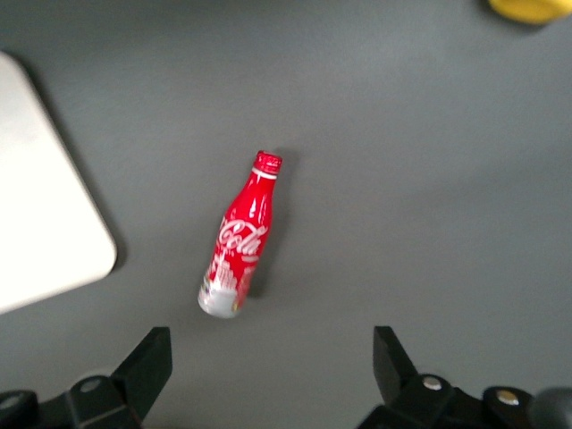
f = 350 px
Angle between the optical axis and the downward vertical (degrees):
16
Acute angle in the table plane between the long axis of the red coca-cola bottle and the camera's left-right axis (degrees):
70
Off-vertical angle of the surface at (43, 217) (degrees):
89
